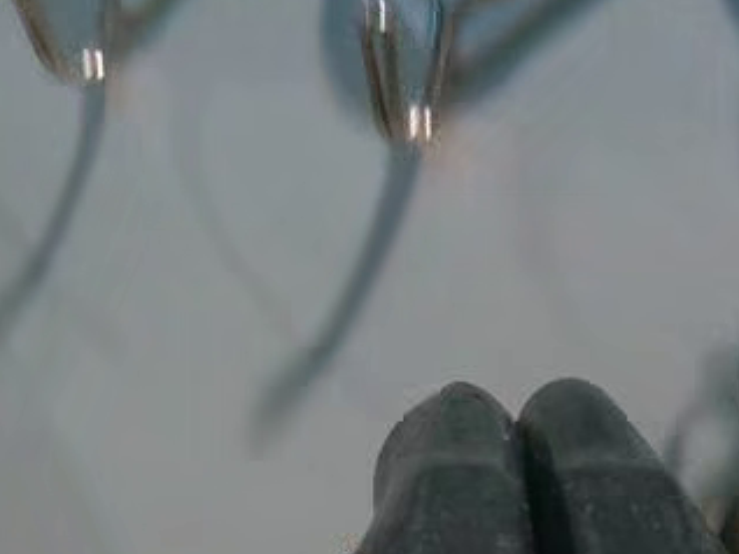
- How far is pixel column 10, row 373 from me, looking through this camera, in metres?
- 0.186 metres.
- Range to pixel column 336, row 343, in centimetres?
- 14.7 centimetres.
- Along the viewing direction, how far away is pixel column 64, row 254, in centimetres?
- 17.7 centimetres.
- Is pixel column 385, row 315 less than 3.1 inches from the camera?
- No.
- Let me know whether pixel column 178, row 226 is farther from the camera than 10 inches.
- No.
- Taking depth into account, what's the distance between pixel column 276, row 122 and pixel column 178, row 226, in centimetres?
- 2.6 centimetres.
